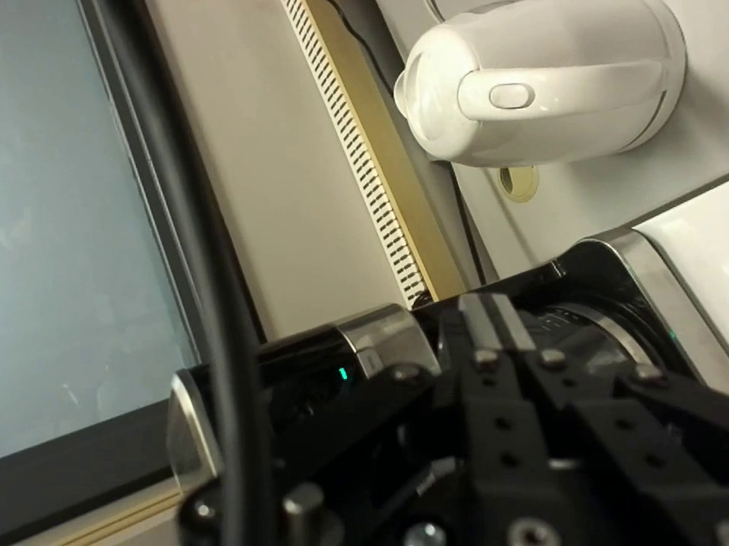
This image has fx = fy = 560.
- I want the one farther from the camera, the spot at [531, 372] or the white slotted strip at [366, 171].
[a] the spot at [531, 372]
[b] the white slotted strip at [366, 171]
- [b]
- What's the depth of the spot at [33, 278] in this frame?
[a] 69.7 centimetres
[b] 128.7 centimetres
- [a]
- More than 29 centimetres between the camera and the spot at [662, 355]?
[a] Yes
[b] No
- [a]
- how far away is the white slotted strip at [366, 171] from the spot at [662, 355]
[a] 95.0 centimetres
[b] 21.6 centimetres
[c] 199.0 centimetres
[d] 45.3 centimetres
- [d]
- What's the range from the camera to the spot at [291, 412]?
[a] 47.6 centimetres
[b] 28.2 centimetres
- [b]
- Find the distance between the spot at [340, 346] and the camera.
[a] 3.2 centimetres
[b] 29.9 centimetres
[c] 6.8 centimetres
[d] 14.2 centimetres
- [b]
